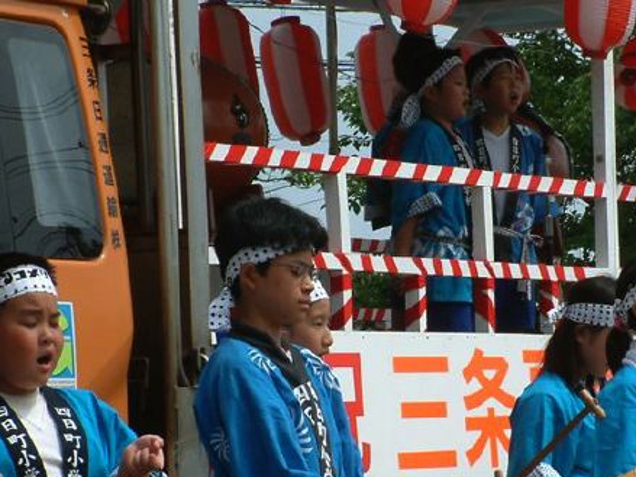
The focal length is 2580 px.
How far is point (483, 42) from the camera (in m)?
15.31
